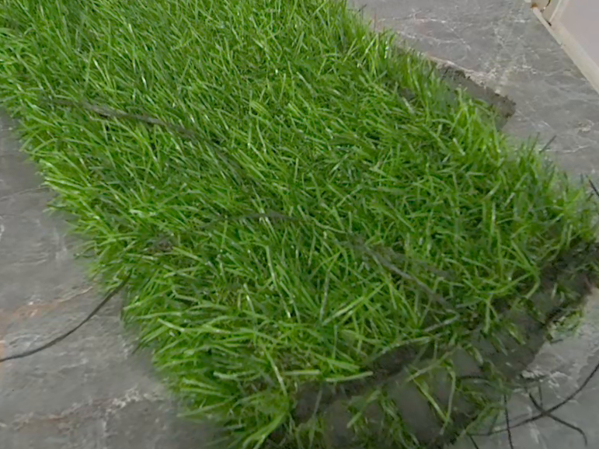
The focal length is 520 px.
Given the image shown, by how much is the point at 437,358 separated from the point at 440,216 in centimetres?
4.6

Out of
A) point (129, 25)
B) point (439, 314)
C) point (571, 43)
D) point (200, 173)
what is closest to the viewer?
point (439, 314)

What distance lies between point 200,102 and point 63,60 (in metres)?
0.061

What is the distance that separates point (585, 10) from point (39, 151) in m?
0.416

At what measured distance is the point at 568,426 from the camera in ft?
0.602

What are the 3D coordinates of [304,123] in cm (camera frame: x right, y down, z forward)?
(0.1, -3.6, 20.4)

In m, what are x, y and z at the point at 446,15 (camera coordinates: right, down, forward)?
(0.094, -0.128, 0.360)

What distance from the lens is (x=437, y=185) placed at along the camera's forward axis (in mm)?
184

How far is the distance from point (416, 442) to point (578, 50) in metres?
0.378

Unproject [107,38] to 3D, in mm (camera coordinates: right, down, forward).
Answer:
(-83, -75, 219)

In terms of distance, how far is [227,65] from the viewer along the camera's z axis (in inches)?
8.70

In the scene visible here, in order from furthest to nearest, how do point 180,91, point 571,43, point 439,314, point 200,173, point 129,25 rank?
point 571,43, point 129,25, point 180,91, point 200,173, point 439,314

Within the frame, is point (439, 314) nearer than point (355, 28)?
Yes

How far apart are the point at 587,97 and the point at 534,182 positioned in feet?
0.540

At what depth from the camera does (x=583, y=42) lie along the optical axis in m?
0.426

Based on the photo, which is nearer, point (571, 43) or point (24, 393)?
point (24, 393)

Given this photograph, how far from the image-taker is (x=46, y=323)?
18.0 centimetres

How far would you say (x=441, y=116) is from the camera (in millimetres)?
206

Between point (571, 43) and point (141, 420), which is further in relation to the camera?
point (571, 43)

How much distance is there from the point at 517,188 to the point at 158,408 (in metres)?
0.137

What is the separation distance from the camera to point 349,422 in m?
0.141

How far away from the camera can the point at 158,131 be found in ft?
0.627

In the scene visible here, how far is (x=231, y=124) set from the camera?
198 mm
